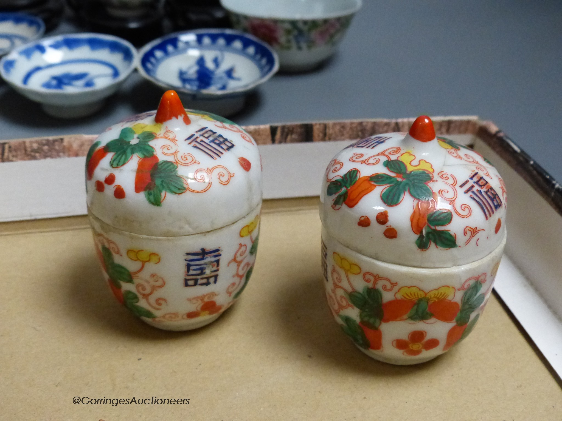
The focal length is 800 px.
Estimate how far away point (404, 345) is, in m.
0.31
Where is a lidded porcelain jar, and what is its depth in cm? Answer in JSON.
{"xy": [410, 242], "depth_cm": 28.2}
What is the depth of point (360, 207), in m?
0.29
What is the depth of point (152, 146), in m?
0.30
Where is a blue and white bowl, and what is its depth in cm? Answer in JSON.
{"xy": [209, 67], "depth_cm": 47.2}
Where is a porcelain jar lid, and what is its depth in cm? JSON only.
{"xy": [415, 200], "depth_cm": 28.3}
